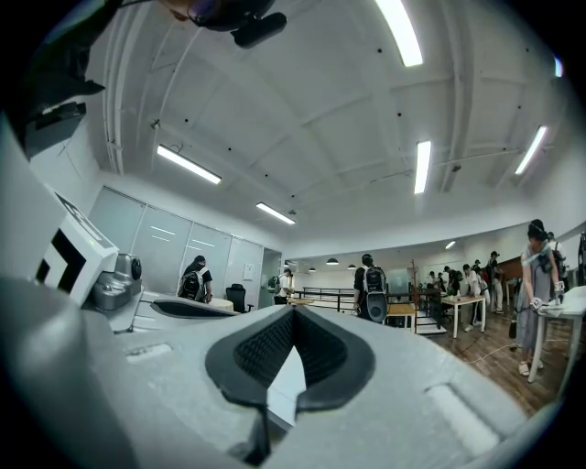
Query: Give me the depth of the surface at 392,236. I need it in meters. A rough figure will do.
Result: 3.14 m
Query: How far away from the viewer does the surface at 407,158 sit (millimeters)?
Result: 2171 mm
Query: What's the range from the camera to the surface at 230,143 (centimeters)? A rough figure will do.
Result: 242 cm
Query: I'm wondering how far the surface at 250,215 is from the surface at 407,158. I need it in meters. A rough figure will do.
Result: 4.41 m
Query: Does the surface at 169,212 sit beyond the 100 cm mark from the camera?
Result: yes
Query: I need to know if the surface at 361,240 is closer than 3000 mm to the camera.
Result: no
